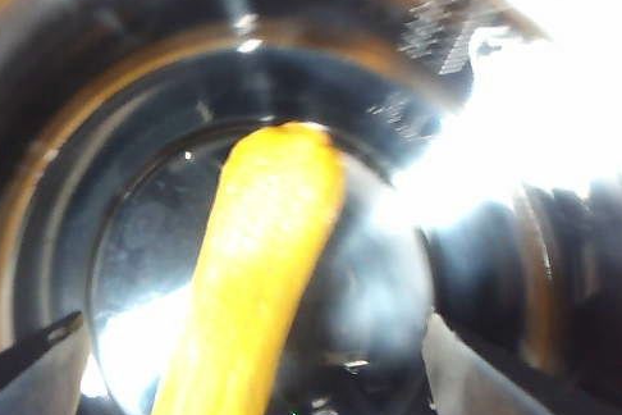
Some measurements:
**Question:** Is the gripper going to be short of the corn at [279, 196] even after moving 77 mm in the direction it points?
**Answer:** No

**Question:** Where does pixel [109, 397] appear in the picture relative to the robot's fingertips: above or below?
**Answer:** Pixel [109, 397] appears below the robot's fingertips in the picture.

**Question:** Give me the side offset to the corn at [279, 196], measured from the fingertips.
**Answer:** Maybe 7 mm to the right.

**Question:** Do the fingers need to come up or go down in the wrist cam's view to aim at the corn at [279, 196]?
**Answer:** The gripper should go up.

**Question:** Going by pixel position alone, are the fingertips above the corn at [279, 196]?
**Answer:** No.

